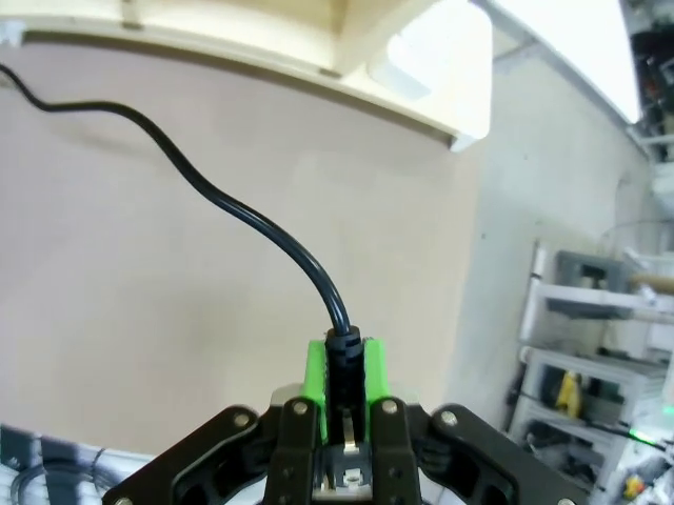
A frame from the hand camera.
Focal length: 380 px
nearer the camera, the surface at 509,392 or the tabletop at 158,316: The tabletop at 158,316
distance camera to the surface at 286,260: 38 cm
the surface at 50,195 range from camera: 29 cm
